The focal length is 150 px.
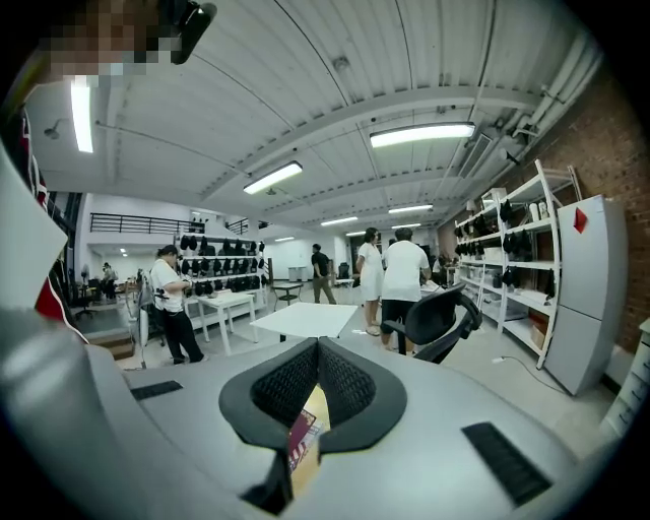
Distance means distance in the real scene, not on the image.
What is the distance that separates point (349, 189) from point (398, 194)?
1512 millimetres

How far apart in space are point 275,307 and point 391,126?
4438 mm

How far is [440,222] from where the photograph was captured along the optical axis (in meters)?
4.57

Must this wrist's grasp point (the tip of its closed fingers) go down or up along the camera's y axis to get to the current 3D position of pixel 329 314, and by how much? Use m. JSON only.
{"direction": "down", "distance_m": 0.391}

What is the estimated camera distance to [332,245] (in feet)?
16.82

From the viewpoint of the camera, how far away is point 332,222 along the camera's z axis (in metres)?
4.89

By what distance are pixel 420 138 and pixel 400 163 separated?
3.986 ft

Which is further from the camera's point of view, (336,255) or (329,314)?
(336,255)

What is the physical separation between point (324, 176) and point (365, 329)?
301.3 cm

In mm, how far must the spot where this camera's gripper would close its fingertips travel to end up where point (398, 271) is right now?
1560

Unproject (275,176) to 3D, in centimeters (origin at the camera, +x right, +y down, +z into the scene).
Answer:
(-70.4, -131.3, 209.1)

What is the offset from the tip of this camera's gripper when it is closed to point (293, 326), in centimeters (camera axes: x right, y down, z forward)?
(-20.5, 40.6, 94.8)

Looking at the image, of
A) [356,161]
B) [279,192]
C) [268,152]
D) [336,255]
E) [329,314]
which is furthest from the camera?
[336,255]

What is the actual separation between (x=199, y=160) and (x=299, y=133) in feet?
5.50

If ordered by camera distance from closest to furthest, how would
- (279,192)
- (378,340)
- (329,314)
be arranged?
(329,314)
(378,340)
(279,192)

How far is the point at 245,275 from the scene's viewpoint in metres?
3.30

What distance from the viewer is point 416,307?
413mm

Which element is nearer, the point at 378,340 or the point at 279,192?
the point at 378,340

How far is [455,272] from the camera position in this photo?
3.64 metres

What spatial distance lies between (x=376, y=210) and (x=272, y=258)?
165.18 inches

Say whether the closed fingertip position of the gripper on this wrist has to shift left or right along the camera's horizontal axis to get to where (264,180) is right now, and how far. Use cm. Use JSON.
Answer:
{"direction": "left", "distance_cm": 90.0}

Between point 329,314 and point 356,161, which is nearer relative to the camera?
point 329,314

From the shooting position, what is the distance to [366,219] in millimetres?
5049

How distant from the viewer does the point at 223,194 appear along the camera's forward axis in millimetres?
3035

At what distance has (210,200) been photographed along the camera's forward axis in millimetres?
3085

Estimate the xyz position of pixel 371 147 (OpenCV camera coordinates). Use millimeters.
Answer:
(758, -1793, 2004)

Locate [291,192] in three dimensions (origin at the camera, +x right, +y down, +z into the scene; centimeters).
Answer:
(-73.1, -169.9, 347.0)
